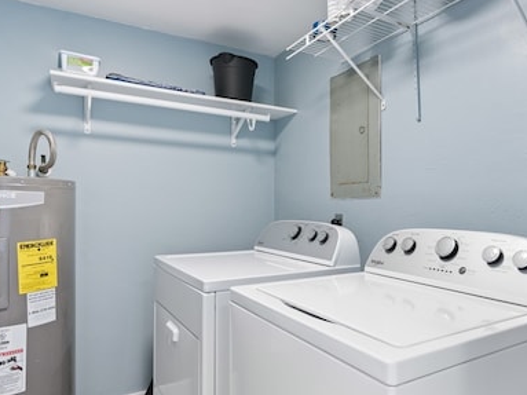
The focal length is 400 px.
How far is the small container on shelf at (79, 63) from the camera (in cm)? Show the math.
Edge pixels: (58, 59), (100, 65)
Physical span ~ 19.3 cm
Span in pixels = sqrt((100 - 58)**2 + (65 - 59)**2) = 42 px
Depth = focal length * physical span / span in pixels = 400 * 19.3 / 42 = 183.8 cm
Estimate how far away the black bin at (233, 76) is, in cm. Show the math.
Edge pixels: (233, 53), (233, 99)
Physical span ~ 25.9 cm
Span in pixels = 99 - 53 = 46 px
Depth = focal length * physical span / span in pixels = 400 * 25.9 / 46 = 225.2 cm
